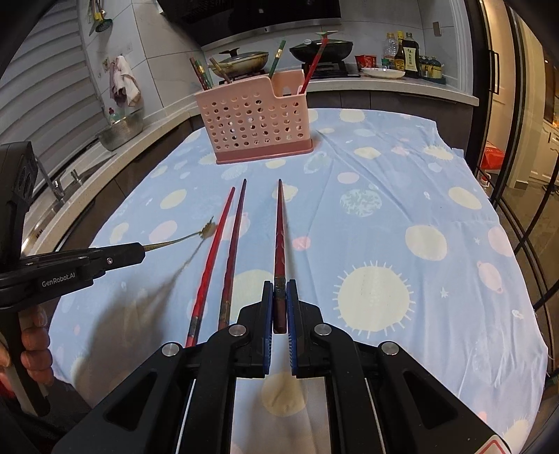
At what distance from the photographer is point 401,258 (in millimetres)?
180

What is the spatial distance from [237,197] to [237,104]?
15.9 cm

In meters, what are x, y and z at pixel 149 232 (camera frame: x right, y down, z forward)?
(-0.198, -0.004, 0.284)

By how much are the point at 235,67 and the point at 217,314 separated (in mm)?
1110

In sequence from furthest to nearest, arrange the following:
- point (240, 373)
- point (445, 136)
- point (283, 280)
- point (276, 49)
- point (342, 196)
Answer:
1. point (276, 49)
2. point (445, 136)
3. point (342, 196)
4. point (283, 280)
5. point (240, 373)

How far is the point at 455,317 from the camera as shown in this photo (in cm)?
12.7

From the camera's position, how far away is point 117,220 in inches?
13.26

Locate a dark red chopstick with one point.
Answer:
(279, 230)

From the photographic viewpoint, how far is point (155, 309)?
0.618 ft

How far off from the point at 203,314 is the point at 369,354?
0.510 feet

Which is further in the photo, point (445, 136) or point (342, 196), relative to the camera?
point (445, 136)

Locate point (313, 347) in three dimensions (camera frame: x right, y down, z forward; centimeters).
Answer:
(1.2, 4.0, 6.9)

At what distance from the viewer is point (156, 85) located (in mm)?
735

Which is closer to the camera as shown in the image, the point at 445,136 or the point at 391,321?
the point at 391,321

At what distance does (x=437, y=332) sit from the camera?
125 mm

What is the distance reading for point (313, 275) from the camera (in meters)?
0.19

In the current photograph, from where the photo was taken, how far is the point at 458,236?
17.9cm

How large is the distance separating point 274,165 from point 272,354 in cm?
27.9
